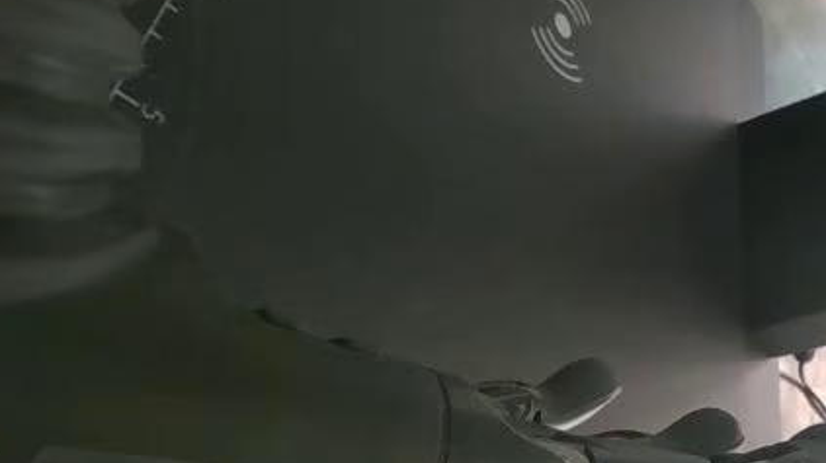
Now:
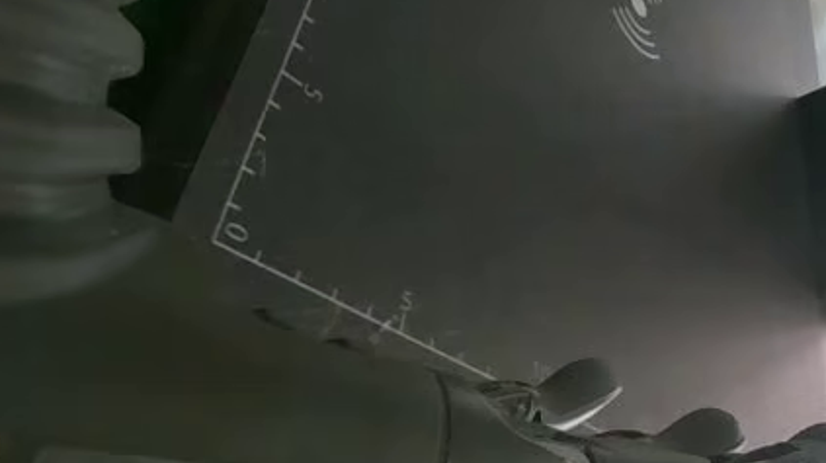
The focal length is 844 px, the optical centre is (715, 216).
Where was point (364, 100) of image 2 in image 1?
[215, 125]
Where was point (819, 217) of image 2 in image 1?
[752, 248]
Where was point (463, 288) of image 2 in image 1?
[318, 326]
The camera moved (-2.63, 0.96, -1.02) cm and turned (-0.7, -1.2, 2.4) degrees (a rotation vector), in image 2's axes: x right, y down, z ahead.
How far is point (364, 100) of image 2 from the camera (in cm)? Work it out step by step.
In image 1: (215, 125)
Lens distortion: small
Corrected for the turn = (215, 125) rotated by (0.7, 1.2, -2.4) degrees = (234, 136)
Shift in x = 234 − 364 = -130 px
Pixels from centre = 234 − 715 = -481 px
Depth = (focal length × move right − pixels from centre × move ahead) ÷ shift = (844 × (-2.63) − (-481) × (-1.02)) ÷ (-130) = (-2219.72 − 490.62) ÷ (-130) = -2710.34 ÷ (-130) = 20.8 cm
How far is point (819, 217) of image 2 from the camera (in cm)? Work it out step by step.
In image 1: (752, 248)
Lens distortion: small
Corrected for the turn = (752, 248) rotated by (0.7, 1.2, -2.4) degrees = (771, 236)
Shift in x = 771 − 819 = -48 px
Pixels from centre = 771 − 715 = 56 px
Depth = (focal length × move right − pixels from centre × move ahead) ÷ shift = (844 × (-2.63) − 56 × (-1.02)) ÷ (-48) = (-2219.72 − (-57.12)) ÷ (-48) = -2162.6 ÷ (-48) = 45.1 cm
